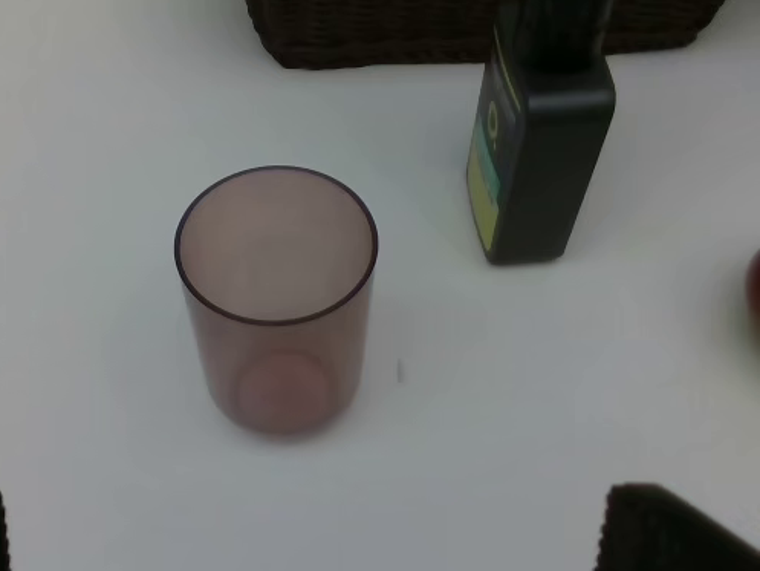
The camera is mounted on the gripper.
Input: Which side would I find the dark bottle seen at (x=548, y=101) on relative to my fingers, left or right? Reply in plain English.
Output: Right, as far as I can tell.
Input: The gripper tips — how far from the mauve cup seen at (x=279, y=242) (mm)? Reply in plain English.
Output: My estimate: 244mm.
Input: What is the up/down distance the TCP must travel in the tool frame to align with the dark bottle seen at (x=548, y=101) (mm)? Reply in plain English.
Output: 2mm up relative to the gripper axis.
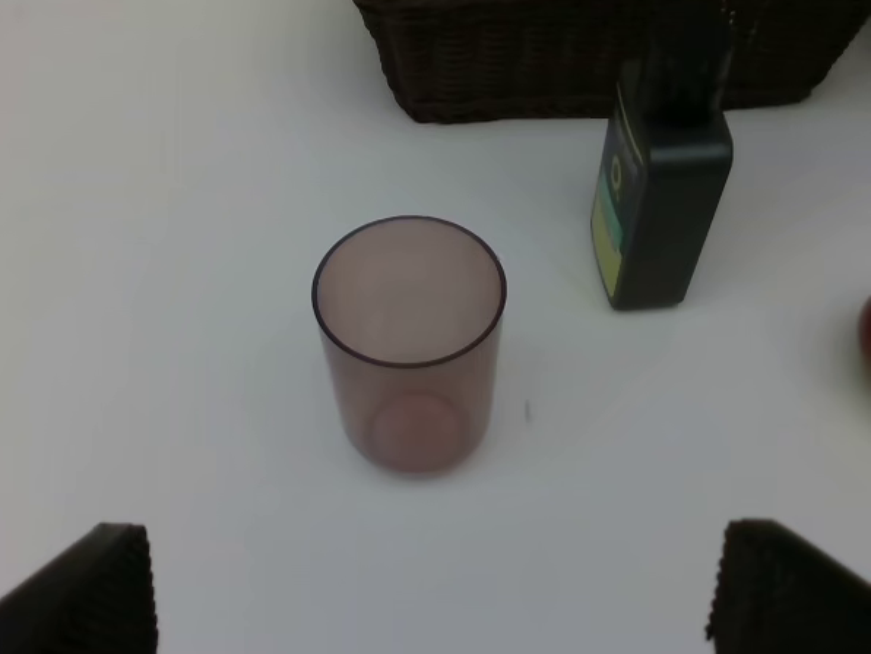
Input: Which side would I find the dark basket seen at (x=477, y=50) on relative to my fingers, left or right? Reply in plain English.
Output: Right, as far as I can tell.
Input: The gripper tips — how far from the mauve cup seen at (x=411, y=288) (mm)? Reply in plain English.
Output: My estimate: 245mm.
Input: What is the up/down distance the TCP must travel in the tool frame to align with the dark basket seen at (x=477, y=50) (mm)? Reply in plain English.
Output: 29mm up relative to the gripper axis.
